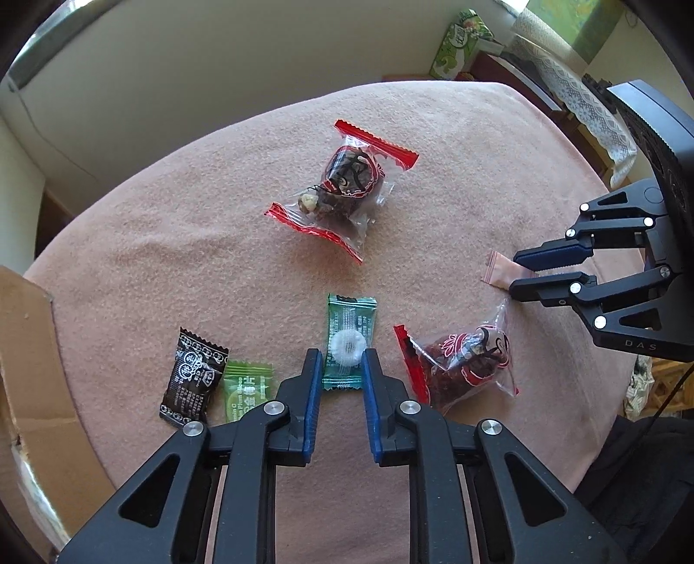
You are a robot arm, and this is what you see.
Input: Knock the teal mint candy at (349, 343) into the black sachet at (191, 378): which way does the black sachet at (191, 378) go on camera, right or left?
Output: left
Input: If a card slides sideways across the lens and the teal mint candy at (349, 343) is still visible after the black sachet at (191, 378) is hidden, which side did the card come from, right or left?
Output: left
